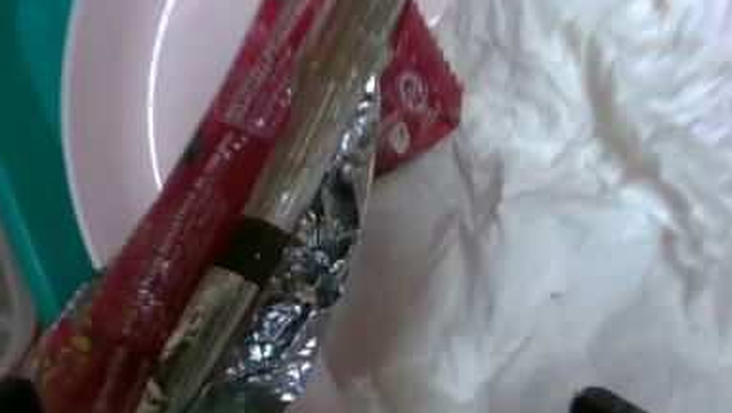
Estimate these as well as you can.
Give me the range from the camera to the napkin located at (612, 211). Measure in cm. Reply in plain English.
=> In camera coordinates, the napkin located at (612, 211) has a depth of 16 cm.
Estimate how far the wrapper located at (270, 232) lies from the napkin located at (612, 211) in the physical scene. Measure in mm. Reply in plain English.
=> The vector from the napkin located at (612, 211) to the wrapper located at (270, 232) has a length of 88 mm.
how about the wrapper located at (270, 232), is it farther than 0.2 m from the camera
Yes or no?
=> No.
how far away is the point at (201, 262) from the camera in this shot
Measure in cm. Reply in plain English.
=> In this image, the depth of the point at (201, 262) is roughly 11 cm.
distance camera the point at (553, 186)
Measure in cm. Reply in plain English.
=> From where the picture was taken, the point at (553, 186) is about 16 cm away.
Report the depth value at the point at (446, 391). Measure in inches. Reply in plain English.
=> Measured from the camera, the point at (446, 391) is 6 in away.
